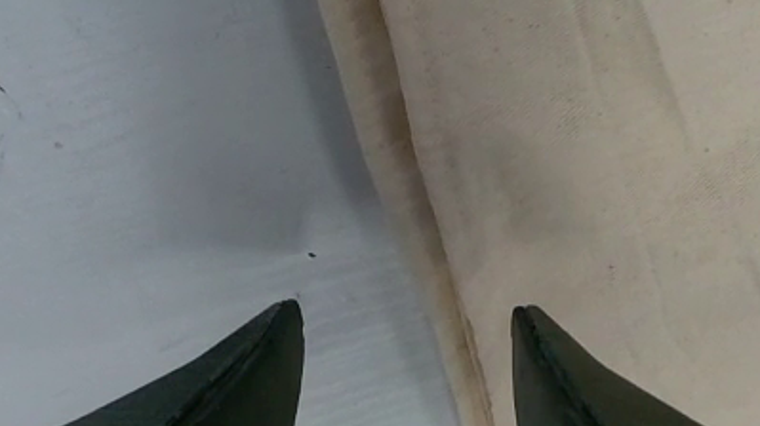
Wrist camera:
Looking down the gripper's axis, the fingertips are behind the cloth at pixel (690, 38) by 45 mm.
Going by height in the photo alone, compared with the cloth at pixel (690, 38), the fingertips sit lower.
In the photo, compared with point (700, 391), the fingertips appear higher.
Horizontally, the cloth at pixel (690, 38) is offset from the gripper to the right.
